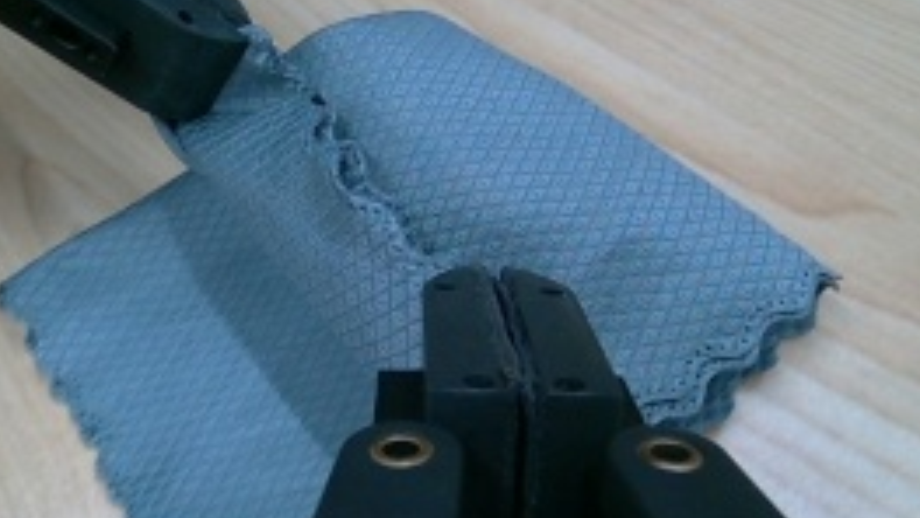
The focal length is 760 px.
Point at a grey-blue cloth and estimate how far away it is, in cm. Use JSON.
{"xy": [397, 159], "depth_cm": 14.9}
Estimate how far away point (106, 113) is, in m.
0.198
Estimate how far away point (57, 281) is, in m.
0.165
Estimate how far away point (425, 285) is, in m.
0.098
